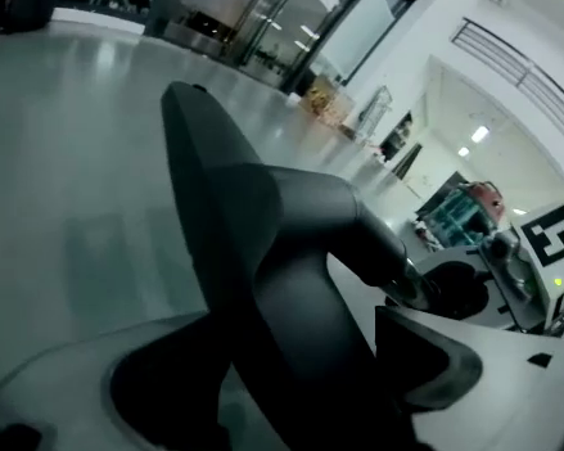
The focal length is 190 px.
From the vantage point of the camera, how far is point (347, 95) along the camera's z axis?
2.12 metres

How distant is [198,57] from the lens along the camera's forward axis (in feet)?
3.95

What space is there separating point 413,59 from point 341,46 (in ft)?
5.33

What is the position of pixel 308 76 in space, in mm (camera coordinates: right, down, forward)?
(310, -1964, 2157)

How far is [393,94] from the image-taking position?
2.90 metres

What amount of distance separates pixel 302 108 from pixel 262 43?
891mm

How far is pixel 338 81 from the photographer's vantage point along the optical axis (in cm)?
248.9

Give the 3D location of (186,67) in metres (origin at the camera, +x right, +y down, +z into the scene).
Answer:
(-0.501, -0.787, 0.780)

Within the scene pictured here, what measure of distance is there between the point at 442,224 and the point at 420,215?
8.26 inches

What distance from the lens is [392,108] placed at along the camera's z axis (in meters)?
3.26

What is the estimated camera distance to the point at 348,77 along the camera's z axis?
245.3 centimetres

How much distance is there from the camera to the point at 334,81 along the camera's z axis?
199.2 cm

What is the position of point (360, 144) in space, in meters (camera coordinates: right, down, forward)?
(1.447, -1.530, 3.287)

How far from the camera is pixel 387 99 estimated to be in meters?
2.82

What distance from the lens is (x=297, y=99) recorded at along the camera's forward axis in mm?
2318

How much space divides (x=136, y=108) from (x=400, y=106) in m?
4.84
